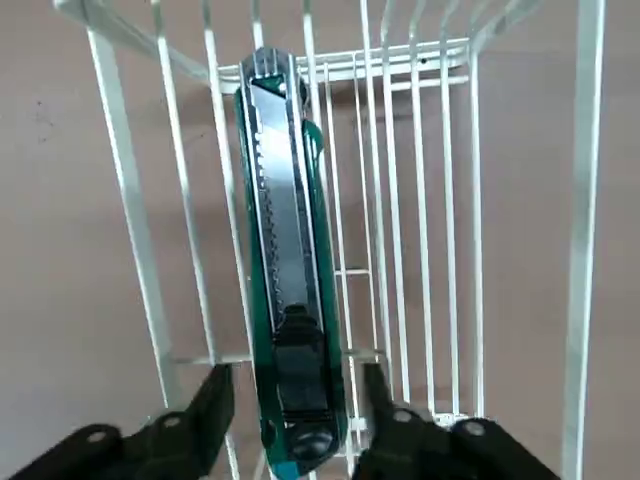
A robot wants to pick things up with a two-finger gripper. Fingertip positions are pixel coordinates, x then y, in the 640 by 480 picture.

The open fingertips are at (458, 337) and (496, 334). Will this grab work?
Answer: Yes

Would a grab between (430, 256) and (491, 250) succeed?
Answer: No

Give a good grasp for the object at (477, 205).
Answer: [[458, 309], [491, 307]]

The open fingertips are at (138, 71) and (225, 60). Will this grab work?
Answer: No

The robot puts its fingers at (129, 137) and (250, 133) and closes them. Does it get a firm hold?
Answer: Yes

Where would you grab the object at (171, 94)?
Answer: [[169, 178], [215, 184]]

